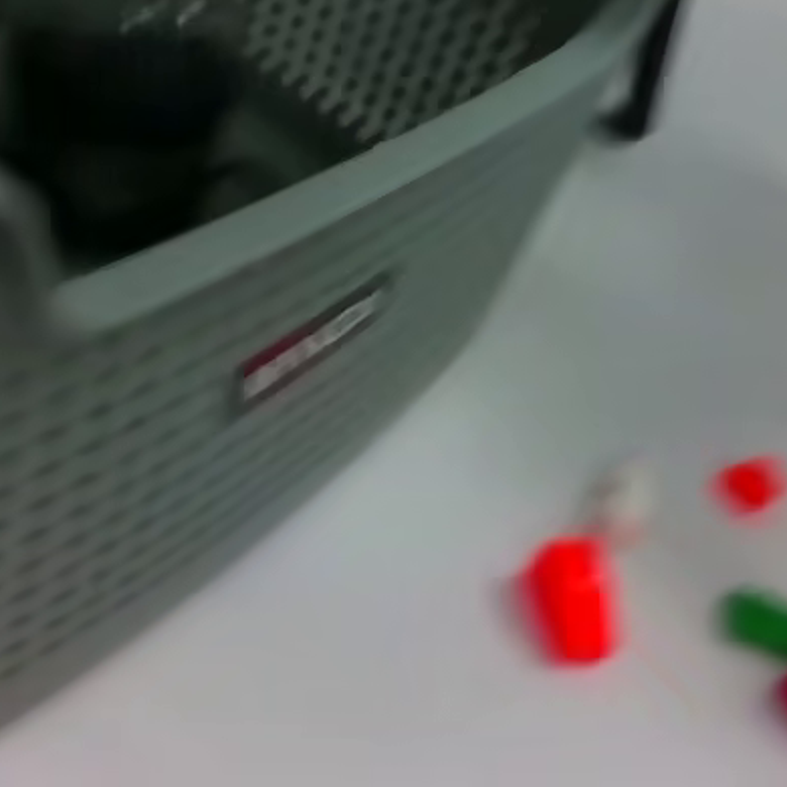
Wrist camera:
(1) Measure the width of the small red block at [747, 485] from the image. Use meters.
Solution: Best guess: 0.023 m.
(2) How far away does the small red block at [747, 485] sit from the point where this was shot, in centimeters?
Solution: Roughly 43.2 cm.
